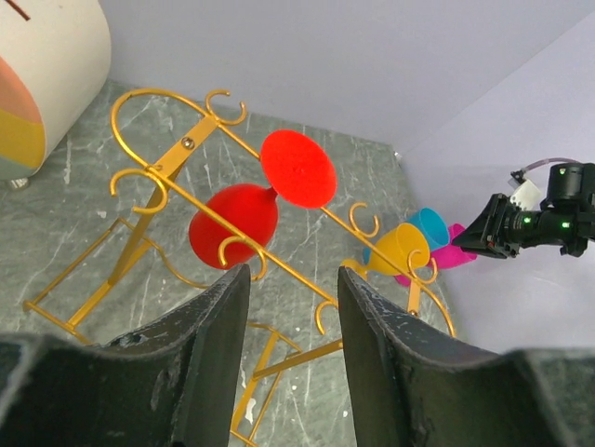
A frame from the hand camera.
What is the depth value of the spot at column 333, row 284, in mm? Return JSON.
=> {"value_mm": 719}
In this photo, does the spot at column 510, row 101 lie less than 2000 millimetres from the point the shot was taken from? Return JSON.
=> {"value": true}
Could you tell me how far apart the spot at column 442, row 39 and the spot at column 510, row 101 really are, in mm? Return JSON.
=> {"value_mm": 265}
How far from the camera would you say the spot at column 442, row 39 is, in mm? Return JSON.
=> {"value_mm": 722}
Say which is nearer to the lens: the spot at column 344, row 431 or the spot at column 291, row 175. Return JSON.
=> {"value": "spot at column 291, row 175"}
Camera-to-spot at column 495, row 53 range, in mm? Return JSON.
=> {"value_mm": 788}
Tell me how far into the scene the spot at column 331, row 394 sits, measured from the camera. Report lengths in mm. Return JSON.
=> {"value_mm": 610}
